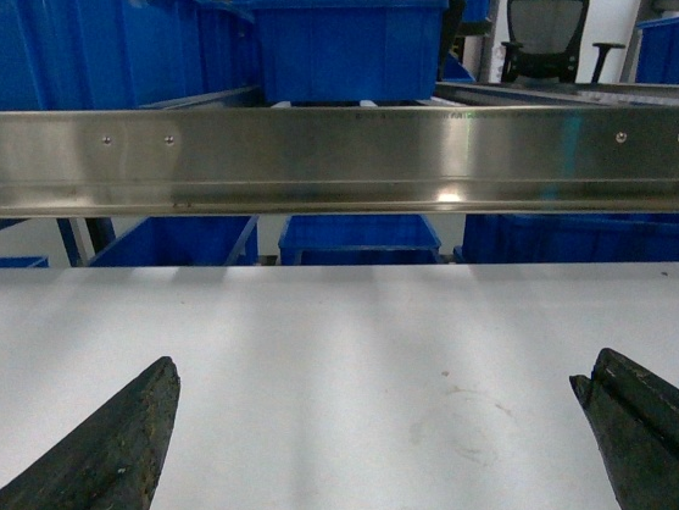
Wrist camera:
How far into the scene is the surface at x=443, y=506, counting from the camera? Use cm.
about 29.9 centimetres
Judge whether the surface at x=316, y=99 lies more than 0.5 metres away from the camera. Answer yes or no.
yes
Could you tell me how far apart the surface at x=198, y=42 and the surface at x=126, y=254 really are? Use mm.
about 724 millimetres
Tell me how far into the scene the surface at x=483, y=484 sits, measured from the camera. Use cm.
about 31.1 centimetres
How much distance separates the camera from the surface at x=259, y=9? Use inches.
about 33.8 inches
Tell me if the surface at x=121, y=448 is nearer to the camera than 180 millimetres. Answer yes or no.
yes
